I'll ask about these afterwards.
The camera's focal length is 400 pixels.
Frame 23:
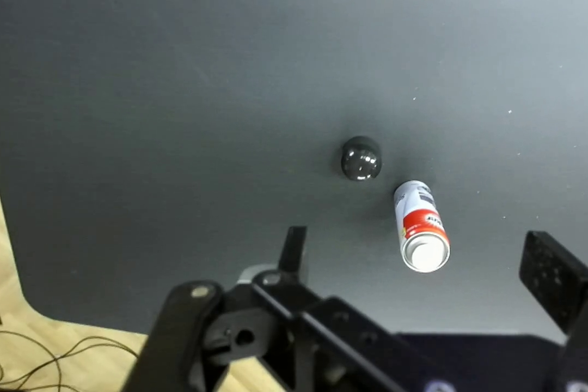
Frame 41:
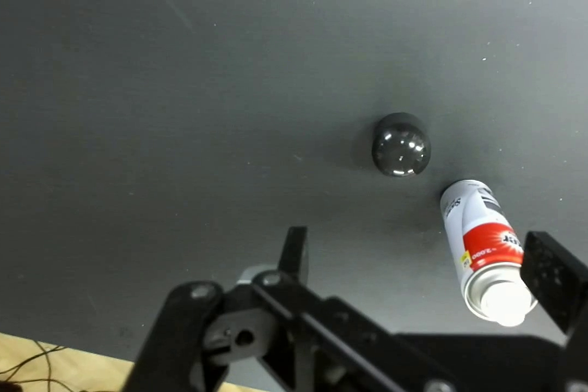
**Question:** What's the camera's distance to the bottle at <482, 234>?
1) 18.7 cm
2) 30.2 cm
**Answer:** 2) 30.2 cm

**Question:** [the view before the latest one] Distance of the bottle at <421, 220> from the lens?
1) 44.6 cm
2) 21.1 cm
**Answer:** 1) 44.6 cm

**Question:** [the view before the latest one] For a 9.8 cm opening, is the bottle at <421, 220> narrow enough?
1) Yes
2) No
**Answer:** 1) Yes

